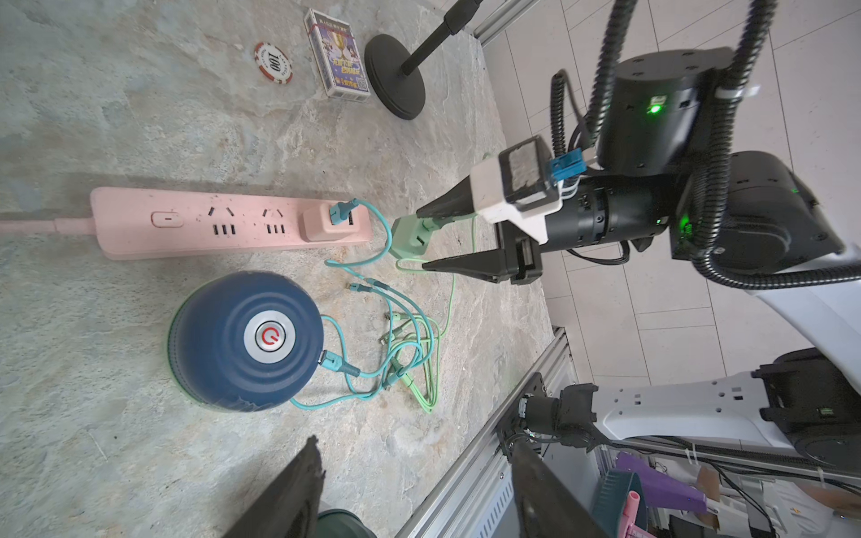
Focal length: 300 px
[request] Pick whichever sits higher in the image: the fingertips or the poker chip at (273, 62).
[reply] The poker chip at (273, 62)
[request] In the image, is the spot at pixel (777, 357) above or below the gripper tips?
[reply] Above
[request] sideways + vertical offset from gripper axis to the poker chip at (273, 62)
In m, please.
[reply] Left 0.157 m, up 0.141 m
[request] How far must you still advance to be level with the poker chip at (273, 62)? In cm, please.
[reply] 33.2 cm
